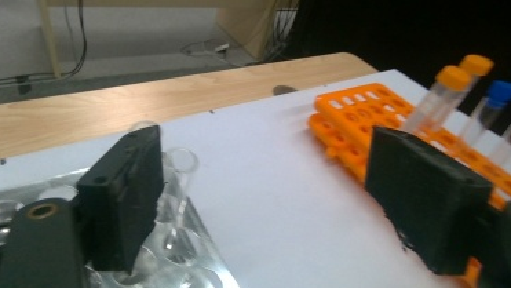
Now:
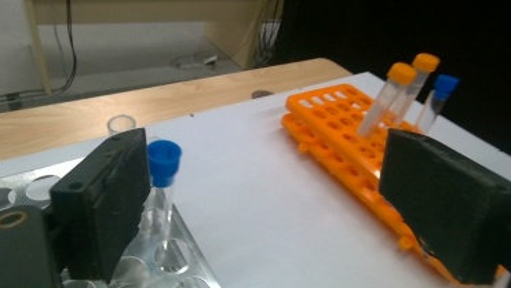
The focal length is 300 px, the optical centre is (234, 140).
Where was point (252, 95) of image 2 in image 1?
[274, 91]
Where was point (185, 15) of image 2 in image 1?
[198, 1]
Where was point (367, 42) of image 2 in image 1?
[387, 35]
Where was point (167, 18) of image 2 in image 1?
[180, 3]
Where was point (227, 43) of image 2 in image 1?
[240, 31]
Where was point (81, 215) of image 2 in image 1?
on the gripper
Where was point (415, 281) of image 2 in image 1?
out of view
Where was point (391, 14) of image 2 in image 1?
[416, 7]
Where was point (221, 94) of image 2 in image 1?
[240, 88]
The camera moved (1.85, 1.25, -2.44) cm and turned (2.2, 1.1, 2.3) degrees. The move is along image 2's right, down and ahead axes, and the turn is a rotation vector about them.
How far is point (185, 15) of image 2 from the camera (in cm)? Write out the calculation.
Same point in image 1: (198, 1)
Lens distortion: small
With the camera's turn undone = (198, 1) rotated by (-2.2, -1.1, -2.3) degrees = (188, 16)
Disparity in x = 188 - 185 = 3 px, too small to triangulate
Depth by eye: about 156.1 cm
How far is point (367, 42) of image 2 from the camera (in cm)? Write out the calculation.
Same point in image 1: (387, 35)
Lens distortion: small
With the camera's turn undone = (387, 35) rotated by (-2.2, -1.1, -2.3) degrees = (374, 43)
Disparity in x = 374 - 367 = 7 px, too small to triangulate
Depth by eye: about 121.6 cm
